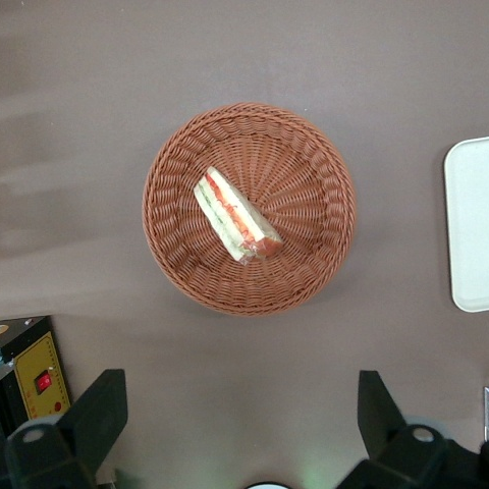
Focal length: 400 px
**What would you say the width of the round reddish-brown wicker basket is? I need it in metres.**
~0.289 m

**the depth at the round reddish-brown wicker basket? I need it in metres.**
~0.567 m

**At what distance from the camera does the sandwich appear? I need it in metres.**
~0.496 m

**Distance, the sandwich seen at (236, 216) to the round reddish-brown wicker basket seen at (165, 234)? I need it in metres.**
~0.132 m

